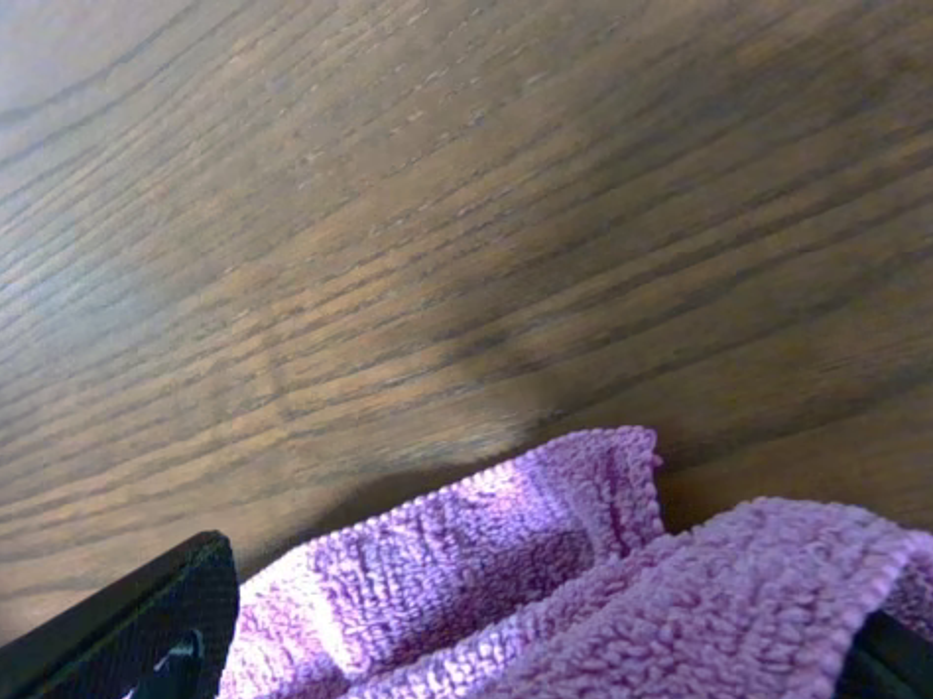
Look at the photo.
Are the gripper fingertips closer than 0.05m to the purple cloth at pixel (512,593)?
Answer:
yes
